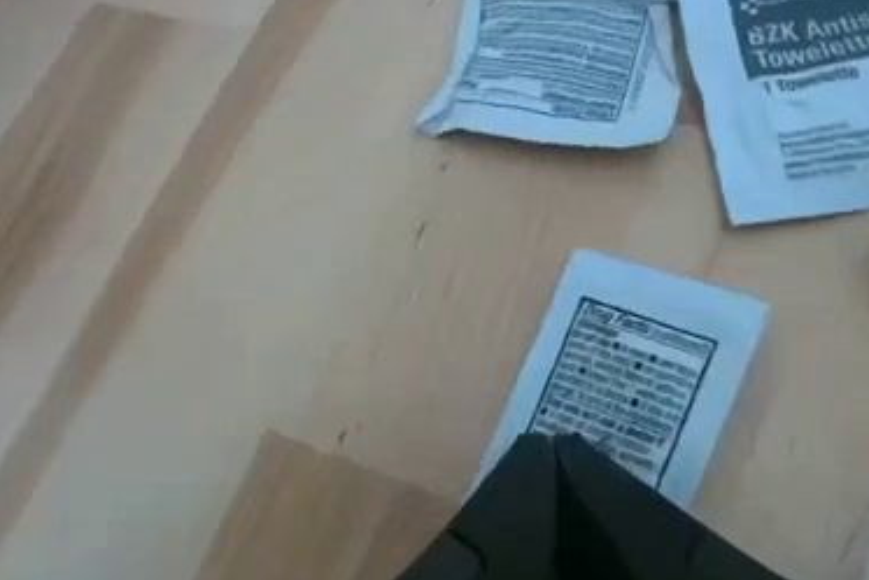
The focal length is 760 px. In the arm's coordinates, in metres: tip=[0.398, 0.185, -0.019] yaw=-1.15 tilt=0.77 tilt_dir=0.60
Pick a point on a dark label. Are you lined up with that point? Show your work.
Dark label: at (835, 17)
Where the gripper would land if it went straight down: (559, 468)
Error right in the image: about 0.050 m
Error up in the image: about 0.076 m
Image right, in the arm's axes = (cos(yaw), sin(yaw)) = (cos(-1.15), sin(-1.15)) = (0.408, -0.913)
Image up, in the arm's axes = (-sin(yaw), cos(yaw)) = (0.913, 0.408)
Move = error right * image right + error up * image up = 0.050 * (0.408, -0.913) + 0.076 * (0.913, 0.408) = (0.090, -0.015) m
Target = tip + move = (0.398, 0.185) + (0.090, -0.015) = (0.488, 0.170) m
Length of the move = sqrt(0.090^2 + (-0.015)^2) = 0.091 m
Lined up (within 0.02 m)? 0.091 >= 0.02, so no
